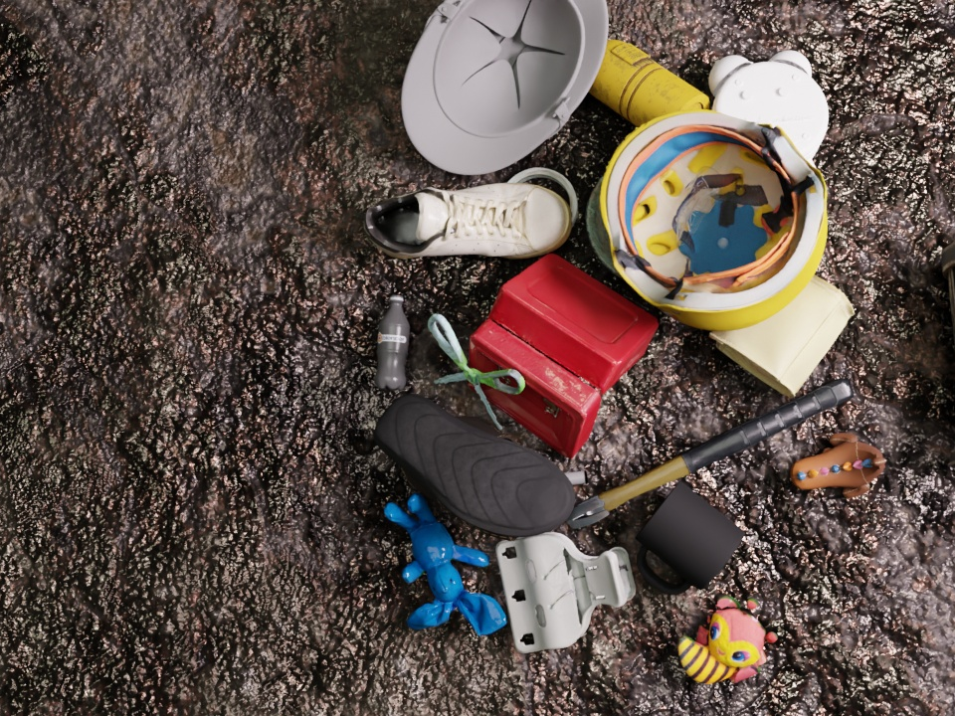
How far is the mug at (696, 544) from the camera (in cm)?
97.5
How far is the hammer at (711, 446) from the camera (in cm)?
97.0
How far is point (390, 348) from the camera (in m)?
1.040
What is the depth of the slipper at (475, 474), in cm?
99.7
